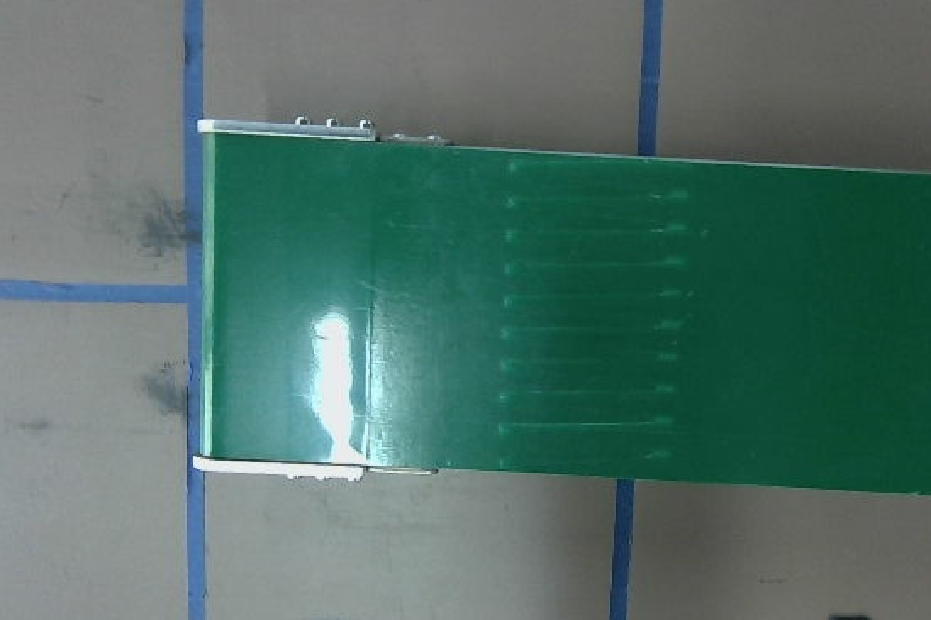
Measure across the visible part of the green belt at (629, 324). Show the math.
Actual span ≈ 14.6 cm
Edges: (622, 476), (637, 158)
Span in pixels = √((637 − 622)² + (476 − 158)²) = 318 px
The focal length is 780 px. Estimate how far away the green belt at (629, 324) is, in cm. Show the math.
Depth = focal length × actual span ÷ span in pixels = 780 × 14.6 ÷ 318 = 35.8 cm
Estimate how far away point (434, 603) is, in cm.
44.8
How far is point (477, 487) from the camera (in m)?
0.441
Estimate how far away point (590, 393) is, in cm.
36.3
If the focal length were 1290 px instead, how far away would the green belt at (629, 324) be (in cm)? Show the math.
Depth = focal length × actual span ÷ span in pixels = 1290 × 14.6 ÷ 318 = 59.2 cm
